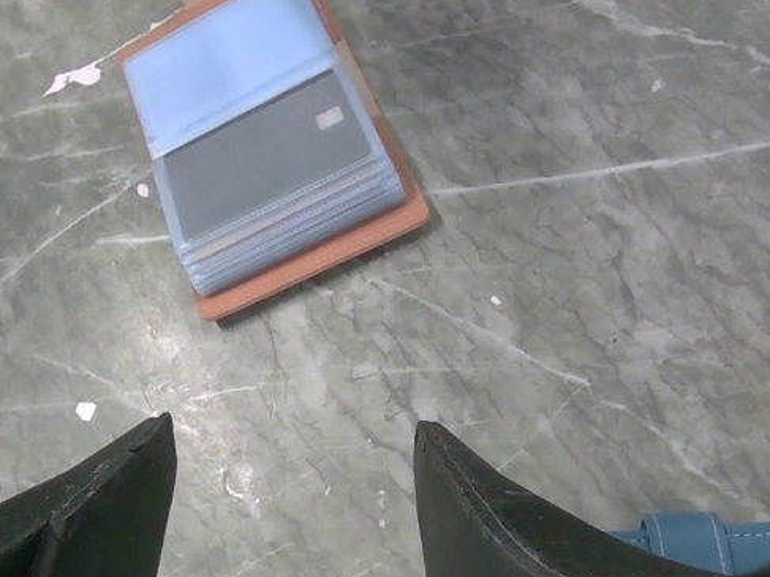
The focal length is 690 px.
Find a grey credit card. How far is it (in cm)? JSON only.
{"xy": [296, 138], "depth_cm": 28.7}
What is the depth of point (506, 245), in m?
0.27
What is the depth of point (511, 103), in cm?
28.6
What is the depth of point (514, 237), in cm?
27.2
